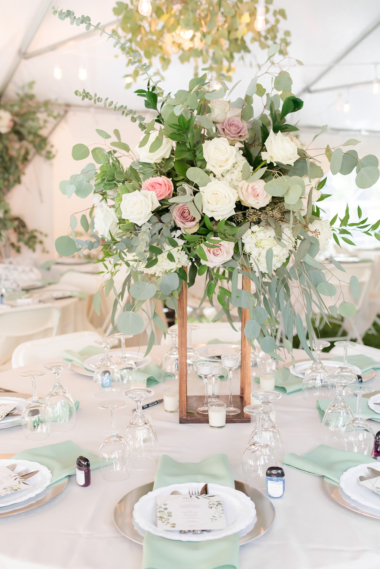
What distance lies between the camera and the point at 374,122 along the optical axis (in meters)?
9.88

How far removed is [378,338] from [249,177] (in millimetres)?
5408

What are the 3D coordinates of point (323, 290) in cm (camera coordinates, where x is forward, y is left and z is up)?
(137, -35, -2)

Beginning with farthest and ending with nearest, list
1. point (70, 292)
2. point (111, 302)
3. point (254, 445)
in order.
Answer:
1. point (111, 302)
2. point (70, 292)
3. point (254, 445)

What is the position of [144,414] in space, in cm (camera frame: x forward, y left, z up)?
(135, 12, -34)

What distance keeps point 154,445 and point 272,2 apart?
4.39 m

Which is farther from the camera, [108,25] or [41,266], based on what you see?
[41,266]

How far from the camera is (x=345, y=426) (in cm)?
140

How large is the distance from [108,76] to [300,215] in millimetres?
6483

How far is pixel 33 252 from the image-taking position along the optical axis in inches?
315

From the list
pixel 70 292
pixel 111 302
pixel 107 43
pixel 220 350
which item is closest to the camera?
pixel 220 350

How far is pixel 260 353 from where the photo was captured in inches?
84.5

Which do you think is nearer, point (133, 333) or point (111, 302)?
point (133, 333)

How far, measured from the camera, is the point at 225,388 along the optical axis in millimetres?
1926

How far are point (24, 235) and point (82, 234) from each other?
91cm

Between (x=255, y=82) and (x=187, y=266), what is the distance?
0.53 meters

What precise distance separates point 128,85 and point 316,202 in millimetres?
2816

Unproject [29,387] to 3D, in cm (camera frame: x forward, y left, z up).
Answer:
(200, 61, -39)

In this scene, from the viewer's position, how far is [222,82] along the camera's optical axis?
135cm

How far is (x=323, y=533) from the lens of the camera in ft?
3.42

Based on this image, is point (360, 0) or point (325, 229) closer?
point (325, 229)

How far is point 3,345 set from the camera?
11.3 ft

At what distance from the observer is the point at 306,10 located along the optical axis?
18.1 ft
